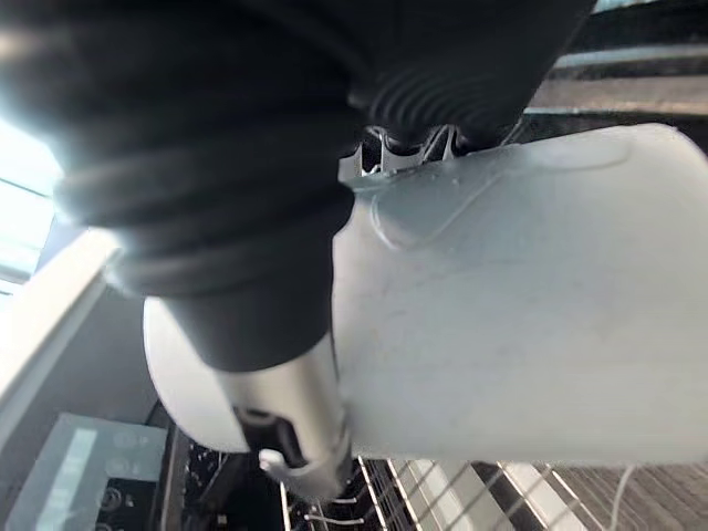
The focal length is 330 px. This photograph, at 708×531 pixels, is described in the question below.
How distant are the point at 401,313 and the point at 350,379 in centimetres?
2.1

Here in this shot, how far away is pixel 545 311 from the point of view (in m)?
0.072

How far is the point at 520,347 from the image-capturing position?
0.242 feet

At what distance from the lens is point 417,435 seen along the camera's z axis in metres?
0.083

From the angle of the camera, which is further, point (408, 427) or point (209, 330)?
point (408, 427)

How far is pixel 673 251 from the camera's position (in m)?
0.067

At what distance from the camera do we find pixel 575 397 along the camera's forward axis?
7.2 centimetres

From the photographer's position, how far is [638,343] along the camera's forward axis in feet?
0.221

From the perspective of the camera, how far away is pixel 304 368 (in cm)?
6.8

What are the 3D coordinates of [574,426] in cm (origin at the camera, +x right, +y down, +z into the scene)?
(5.0, 3.3, 7.4)

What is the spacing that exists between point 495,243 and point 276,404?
5.9cm

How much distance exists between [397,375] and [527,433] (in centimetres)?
3.2

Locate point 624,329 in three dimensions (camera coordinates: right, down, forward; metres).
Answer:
(0.056, 0.010, 0.068)

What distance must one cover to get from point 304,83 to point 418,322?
54 millimetres

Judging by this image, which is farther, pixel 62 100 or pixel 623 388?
pixel 623 388

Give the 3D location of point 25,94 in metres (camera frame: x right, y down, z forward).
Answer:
(-0.038, -0.022, 0.039)

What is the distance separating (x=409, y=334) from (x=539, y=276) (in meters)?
0.031

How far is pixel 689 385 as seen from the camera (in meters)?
0.066

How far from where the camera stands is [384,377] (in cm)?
8.1

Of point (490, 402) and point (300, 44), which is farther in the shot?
point (490, 402)

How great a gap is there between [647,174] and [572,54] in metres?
0.116
